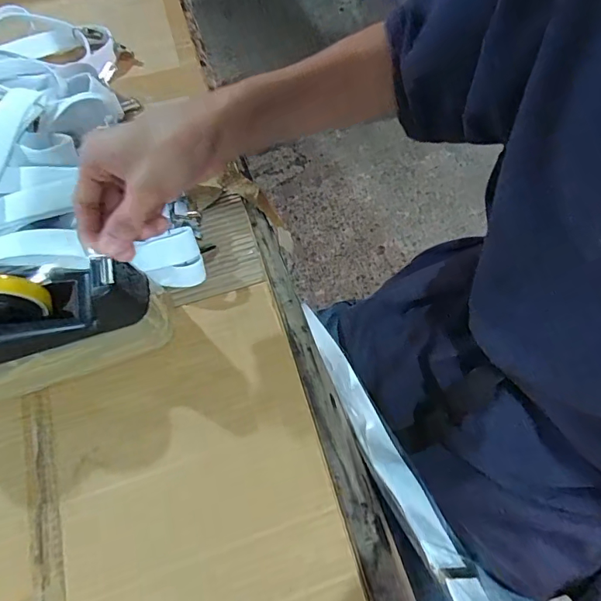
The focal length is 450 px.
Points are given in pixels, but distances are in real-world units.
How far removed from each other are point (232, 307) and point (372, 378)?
162 mm

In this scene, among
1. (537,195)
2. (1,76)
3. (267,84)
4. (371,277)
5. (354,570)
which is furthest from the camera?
(371,277)

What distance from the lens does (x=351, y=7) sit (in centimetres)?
186.2

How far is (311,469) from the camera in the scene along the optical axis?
0.377 metres

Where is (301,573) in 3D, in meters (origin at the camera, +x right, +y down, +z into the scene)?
(0.001, 0.197, 0.347)

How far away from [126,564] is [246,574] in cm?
8.9

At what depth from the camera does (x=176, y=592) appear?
13.62 inches

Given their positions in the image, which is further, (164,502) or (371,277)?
(371,277)

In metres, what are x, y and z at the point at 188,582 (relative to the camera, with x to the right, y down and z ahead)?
(-0.081, 0.203, 0.348)

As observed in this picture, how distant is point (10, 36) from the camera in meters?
0.539

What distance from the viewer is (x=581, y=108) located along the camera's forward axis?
0.214 meters

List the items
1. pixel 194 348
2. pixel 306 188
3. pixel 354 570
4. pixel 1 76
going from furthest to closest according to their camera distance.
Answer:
pixel 306 188
pixel 1 76
pixel 194 348
pixel 354 570

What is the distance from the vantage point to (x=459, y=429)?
39.6cm

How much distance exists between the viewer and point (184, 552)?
356mm

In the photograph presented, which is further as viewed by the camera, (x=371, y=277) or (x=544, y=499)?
(x=371, y=277)

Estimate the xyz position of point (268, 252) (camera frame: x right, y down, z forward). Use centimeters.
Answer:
(-3.2, -5.3, 46.8)

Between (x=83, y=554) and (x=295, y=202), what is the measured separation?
1190 mm

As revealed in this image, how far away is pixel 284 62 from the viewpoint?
1834mm

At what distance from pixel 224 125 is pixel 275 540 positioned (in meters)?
0.304

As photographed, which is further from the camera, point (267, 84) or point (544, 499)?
point (544, 499)

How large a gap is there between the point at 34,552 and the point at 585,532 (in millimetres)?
430

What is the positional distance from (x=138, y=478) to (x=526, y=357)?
315 mm

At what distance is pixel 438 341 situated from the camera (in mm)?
408
